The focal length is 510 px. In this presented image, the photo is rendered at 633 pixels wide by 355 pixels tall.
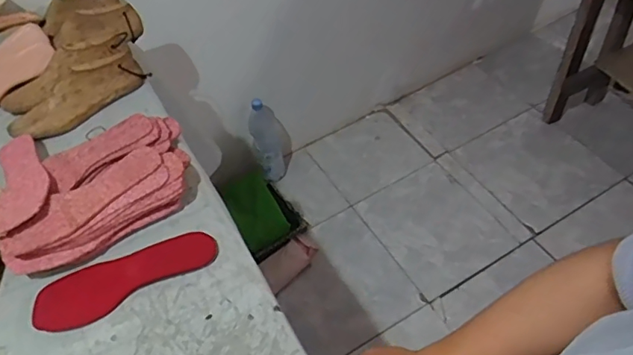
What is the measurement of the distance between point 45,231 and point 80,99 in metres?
0.30

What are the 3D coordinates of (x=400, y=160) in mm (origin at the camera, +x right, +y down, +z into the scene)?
(296, -59, 1800)

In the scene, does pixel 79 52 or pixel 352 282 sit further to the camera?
pixel 352 282

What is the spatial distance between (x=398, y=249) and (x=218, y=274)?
0.95 m

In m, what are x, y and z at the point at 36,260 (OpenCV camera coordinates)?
(-0.384, 0.114, 0.701)

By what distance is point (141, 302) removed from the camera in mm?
692

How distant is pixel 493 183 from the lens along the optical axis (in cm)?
165.9

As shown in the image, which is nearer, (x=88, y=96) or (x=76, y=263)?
(x=76, y=263)

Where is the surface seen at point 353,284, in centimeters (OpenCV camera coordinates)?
(11.1, 32.1, 153.0)

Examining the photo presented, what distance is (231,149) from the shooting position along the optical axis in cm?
158.2

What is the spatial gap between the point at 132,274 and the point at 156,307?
0.196 ft

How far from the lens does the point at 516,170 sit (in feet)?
5.53

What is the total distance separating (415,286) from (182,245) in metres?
0.93

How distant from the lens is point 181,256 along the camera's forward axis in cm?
71.8

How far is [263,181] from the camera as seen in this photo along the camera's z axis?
1657 millimetres

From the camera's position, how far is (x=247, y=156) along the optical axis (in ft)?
5.43

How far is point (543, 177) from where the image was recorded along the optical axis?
5.439 ft

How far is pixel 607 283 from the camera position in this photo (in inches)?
15.76

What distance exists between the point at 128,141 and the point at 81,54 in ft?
0.79

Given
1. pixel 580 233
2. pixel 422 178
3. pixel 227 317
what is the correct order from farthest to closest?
pixel 422 178 → pixel 580 233 → pixel 227 317

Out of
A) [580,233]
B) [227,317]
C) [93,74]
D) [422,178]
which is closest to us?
[227,317]

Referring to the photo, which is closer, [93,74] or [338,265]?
[93,74]

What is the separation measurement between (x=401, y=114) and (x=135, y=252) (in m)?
1.36
